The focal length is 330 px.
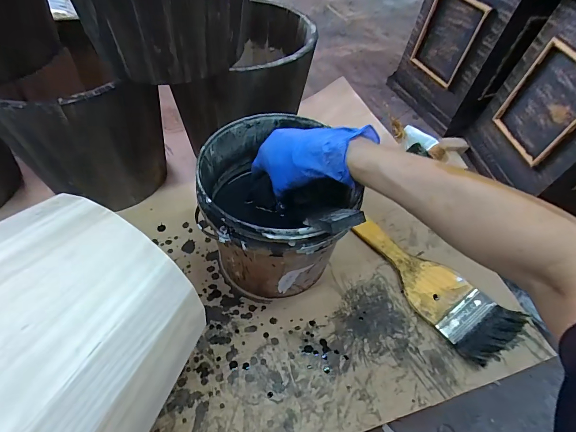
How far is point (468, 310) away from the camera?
409 millimetres

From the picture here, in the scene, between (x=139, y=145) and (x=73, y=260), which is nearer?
(x=73, y=260)

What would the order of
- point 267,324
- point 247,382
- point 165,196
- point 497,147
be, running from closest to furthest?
point 247,382 < point 267,324 < point 165,196 < point 497,147

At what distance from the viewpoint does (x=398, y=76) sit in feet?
2.48

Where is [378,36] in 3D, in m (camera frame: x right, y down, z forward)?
(0.251, -0.503, 0.939)

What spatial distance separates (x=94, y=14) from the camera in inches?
11.83

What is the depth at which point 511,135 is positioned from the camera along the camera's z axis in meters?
0.56

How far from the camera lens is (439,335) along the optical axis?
40.7 cm

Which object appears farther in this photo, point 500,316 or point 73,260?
point 500,316

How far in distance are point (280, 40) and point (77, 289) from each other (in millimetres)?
494

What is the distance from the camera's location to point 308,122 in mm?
401

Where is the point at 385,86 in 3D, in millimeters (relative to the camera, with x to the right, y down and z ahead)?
(223, -299, 776)

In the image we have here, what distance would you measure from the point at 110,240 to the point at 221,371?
224 millimetres

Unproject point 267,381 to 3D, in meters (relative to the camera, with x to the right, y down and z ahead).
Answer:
(-0.024, 0.185, 0.365)

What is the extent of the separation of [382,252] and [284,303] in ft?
0.52

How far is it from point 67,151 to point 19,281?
0.25 m

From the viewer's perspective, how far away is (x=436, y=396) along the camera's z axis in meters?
0.37

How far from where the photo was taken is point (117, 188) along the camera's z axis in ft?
1.51

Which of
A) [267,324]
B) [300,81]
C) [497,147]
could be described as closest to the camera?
[267,324]

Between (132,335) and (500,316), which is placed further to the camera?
(500,316)

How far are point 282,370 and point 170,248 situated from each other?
8.74 inches

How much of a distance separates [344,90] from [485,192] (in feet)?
1.49

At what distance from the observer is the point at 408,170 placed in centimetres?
26.8
